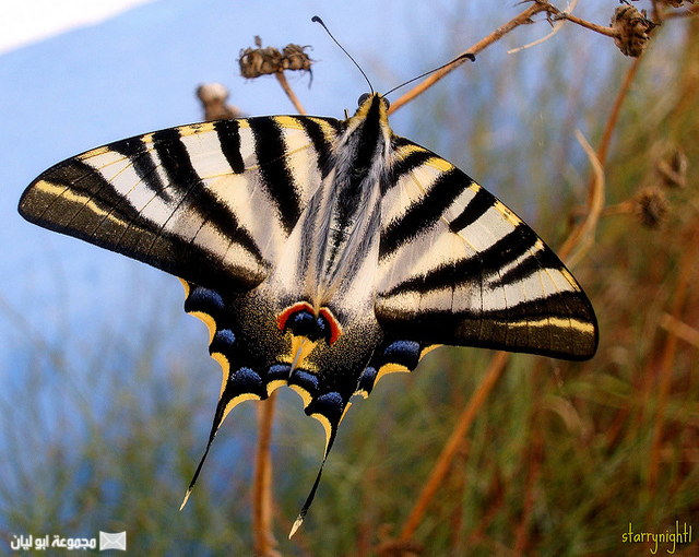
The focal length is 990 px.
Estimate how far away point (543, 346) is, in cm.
11.2
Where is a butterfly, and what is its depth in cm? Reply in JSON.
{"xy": [320, 250], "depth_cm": 12.1}
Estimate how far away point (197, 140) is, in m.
0.115
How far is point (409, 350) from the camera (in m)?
0.121
